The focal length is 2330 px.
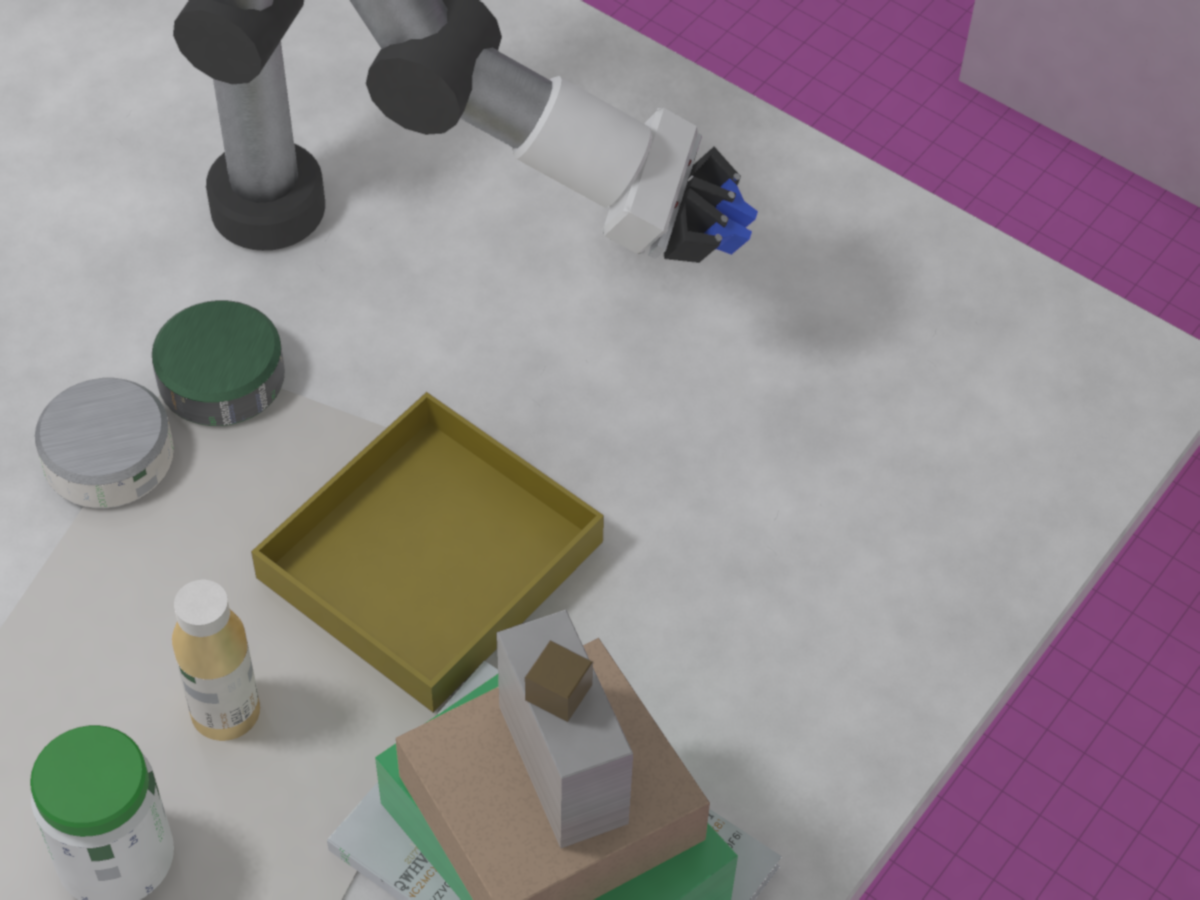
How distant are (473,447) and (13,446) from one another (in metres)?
0.303

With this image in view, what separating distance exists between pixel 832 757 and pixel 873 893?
3.237 feet

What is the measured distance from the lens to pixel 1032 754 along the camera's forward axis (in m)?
2.447

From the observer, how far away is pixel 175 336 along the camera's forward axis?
153.9cm

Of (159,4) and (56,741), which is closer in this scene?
(56,741)

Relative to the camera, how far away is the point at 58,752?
128.2 cm

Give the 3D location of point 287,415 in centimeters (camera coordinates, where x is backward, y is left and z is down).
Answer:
(-154.7, 20.7, -2.3)

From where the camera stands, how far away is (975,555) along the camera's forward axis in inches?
58.93

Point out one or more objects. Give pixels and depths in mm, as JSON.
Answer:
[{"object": "bottle", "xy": [214, 662], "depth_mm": 1334}, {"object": "jar", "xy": [101, 814], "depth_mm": 1261}]

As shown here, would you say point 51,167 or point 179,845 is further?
point 51,167

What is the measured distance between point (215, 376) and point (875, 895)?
110.2 cm

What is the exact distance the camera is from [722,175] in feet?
4.867

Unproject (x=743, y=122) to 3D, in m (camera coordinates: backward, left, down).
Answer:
(-1.712, -0.105, -0.240)

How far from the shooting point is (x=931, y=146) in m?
2.945

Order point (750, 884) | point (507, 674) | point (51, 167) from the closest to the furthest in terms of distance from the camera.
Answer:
point (507, 674), point (750, 884), point (51, 167)

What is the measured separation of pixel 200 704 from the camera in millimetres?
1373

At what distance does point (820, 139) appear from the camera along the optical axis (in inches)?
67.07

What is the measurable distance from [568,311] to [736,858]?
0.460 metres
